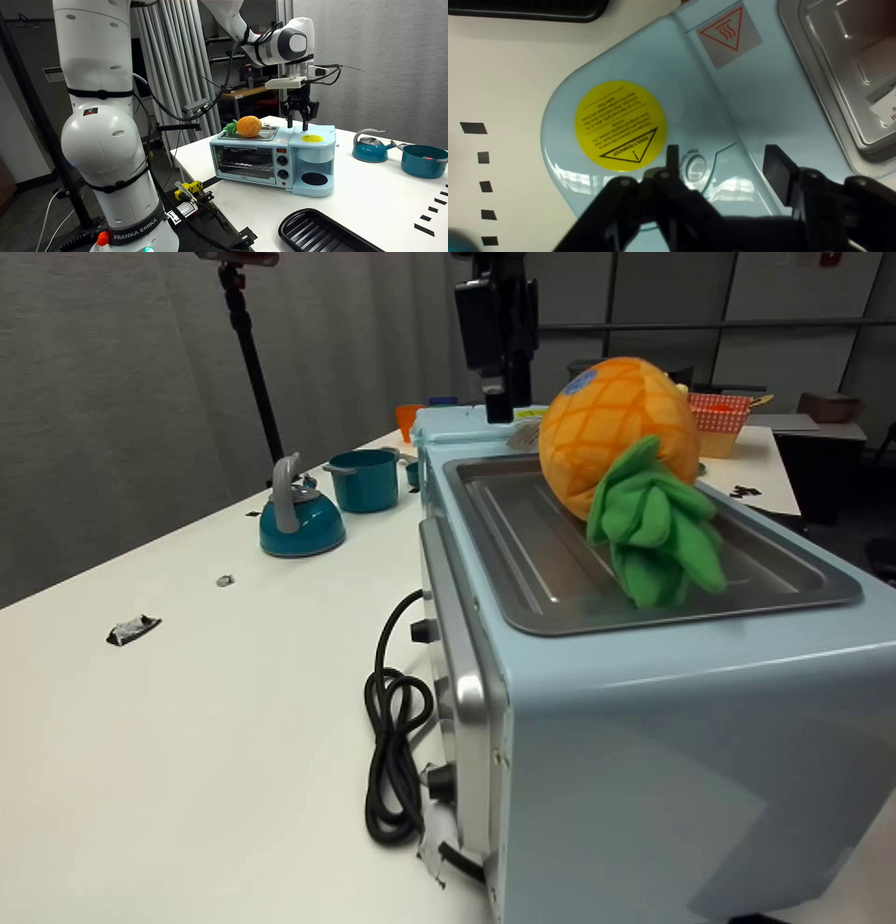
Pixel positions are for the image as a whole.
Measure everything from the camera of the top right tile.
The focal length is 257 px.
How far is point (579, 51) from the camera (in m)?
0.366
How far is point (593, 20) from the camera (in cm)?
33.9
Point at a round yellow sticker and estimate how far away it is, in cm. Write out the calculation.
Location: (621, 126)
Edges: (574, 126), (666, 126)
Span in pixels = 666 − 574 = 92 px
True span ≈ 6.4 cm
Depth = focal length × true span ÷ span in pixels = 257 × 6.4 ÷ 92 = 17.9 cm
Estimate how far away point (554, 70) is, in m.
0.372
